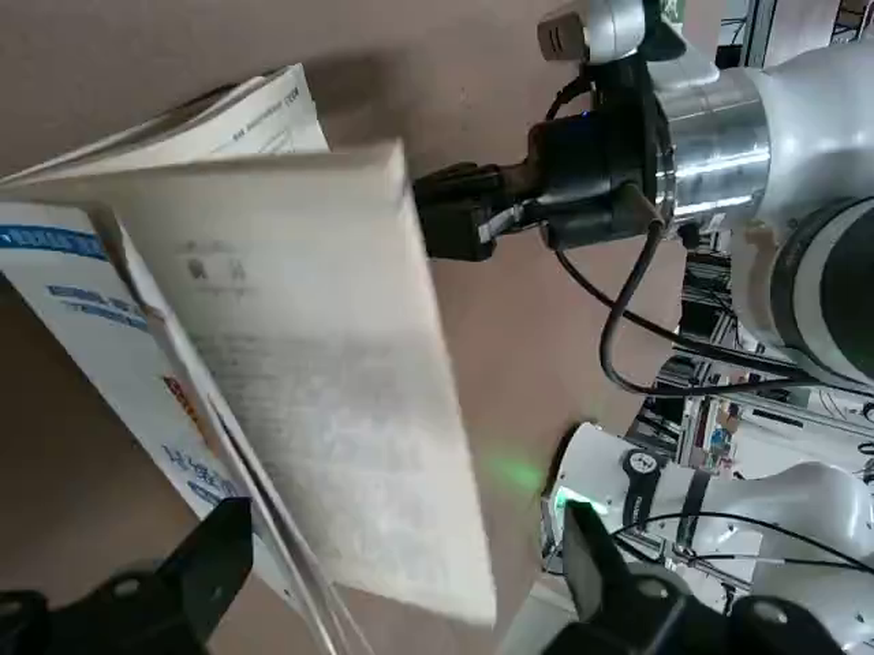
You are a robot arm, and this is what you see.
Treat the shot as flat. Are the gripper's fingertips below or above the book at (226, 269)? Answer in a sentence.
In the shot, the gripper's fingertips are below the book at (226, 269).
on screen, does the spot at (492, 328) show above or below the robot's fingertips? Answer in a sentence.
The spot at (492, 328) appears above the robot's fingertips in the photo.
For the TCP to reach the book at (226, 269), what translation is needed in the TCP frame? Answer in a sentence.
Shift 4.4 cm to the left, 7.0 cm up and 1.8 cm back.
